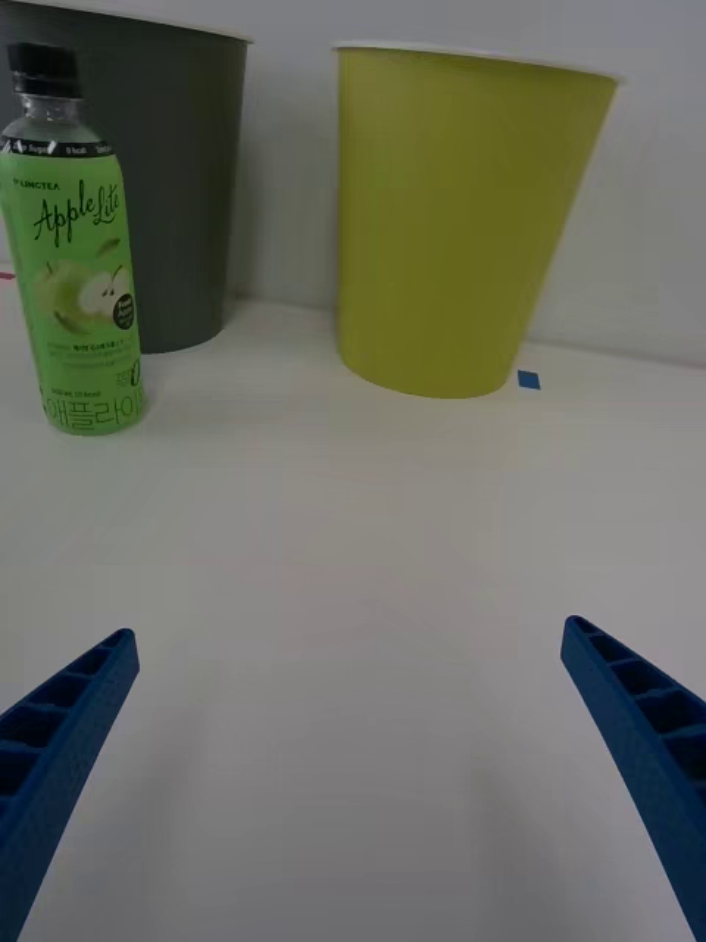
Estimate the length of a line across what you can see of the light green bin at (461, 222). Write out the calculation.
Actual span ≈ 22.8 cm
Edge pixels: (427, 395), (478, 55)
Apparent span = √((478 − 427)² + (395 − 55)²) = 344 px
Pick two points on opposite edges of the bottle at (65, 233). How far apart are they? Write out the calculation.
Actual span ≈ 18.4 cm
Edge pixels: (51, 97), (86, 435)
Apparent span = √((86 − 51)² + (435 − 97)²) = 340 px
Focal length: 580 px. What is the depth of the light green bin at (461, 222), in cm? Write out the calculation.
Distance = focal length × actual span / apparent span = 580 × 22.8 / 344 = 38.4 cm
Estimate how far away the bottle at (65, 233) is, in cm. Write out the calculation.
Distance = focal length × actual span / apparent span = 580 × 18.4 / 340 = 31.4 cm
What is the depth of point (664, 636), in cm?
28.0
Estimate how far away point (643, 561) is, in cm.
32.7
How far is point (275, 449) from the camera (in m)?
0.383
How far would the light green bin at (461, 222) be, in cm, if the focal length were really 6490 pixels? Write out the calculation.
Distance = focal length × actual span / apparent span = 6490 × 22.8 / 344 = 430.2 cm
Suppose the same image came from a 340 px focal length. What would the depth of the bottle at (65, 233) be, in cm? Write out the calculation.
Distance = focal length × actual span / apparent span = 340 × 18.4 / 340 = 18.4 cm
